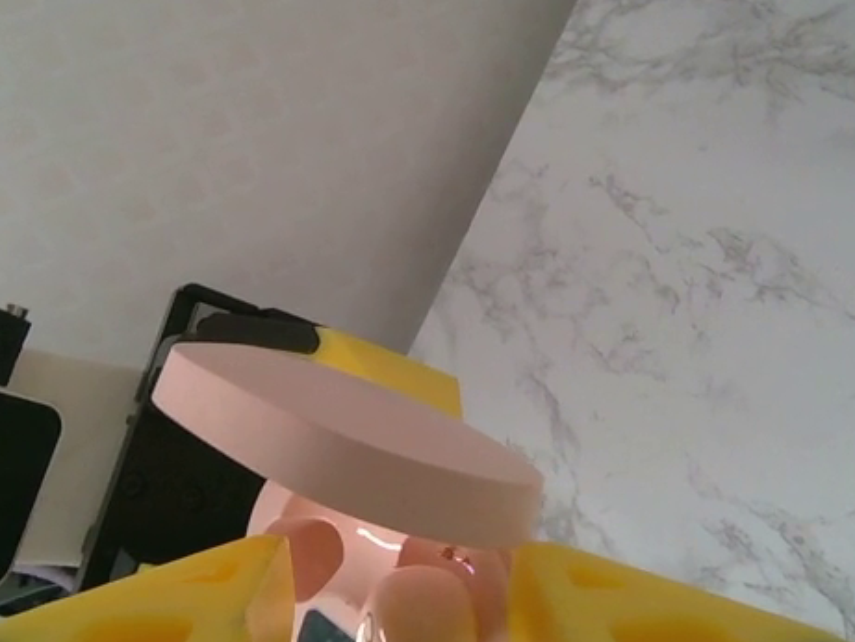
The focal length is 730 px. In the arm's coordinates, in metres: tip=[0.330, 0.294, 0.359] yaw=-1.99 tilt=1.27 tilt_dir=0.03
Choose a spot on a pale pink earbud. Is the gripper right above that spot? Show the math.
Pale pink earbud: at (420, 633)
Where the gripper would land: (449, 577)
Gap right in the picture ≈ -0.004 m
Gap up in the picture ≈ -0.006 m
Picture right, in the arm's axes = (cos(yaw), sin(yaw)) = (cos(-1.99), sin(-1.99)) = (-0.407, -0.913)
Picture up, in the arm's axes = (-sin(yaw), cos(yaw)) = (0.913, -0.407)
Move = gap right · picture right + gap up · picture up = -0.004 · (-0.407, -0.913) + (-0.006) · (0.913, -0.407) = (-0.004, 0.006) m
Goal = tip + move = (0.330, 0.294) + (-0.004, 0.006) = (0.326, 0.300) m
Distance to move = √((-0.004)² + 0.006²) = 0.007 m
Lined up (within 0.02 m)? 0.007 < 0.02, so yes
